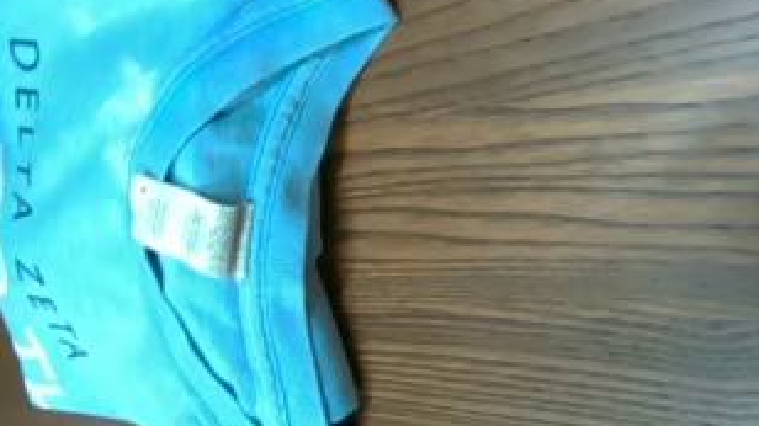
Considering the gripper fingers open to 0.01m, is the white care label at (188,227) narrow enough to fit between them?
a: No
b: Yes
a
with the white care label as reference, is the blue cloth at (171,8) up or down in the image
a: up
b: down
a
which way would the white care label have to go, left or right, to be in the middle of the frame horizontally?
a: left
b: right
b
